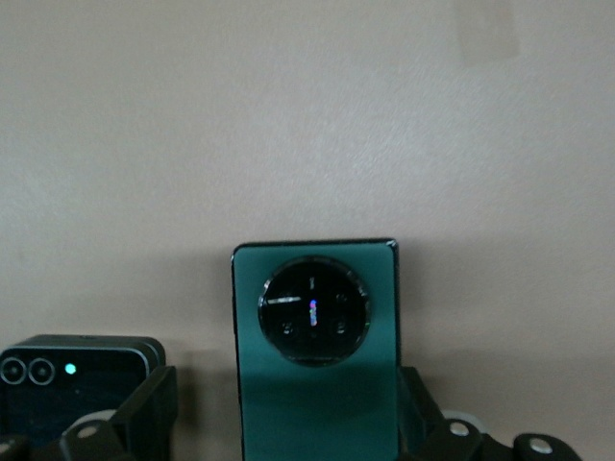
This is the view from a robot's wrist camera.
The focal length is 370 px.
Question: Along the image's horizontal axis, which side of the jaws does the small black phone seen at x=82, y=376 fall on?
Answer: left

Question: If the gripper stays put, does the green phone seen at x=317, y=384 need to shift left to align with it? Return a boolean.
Answer: true

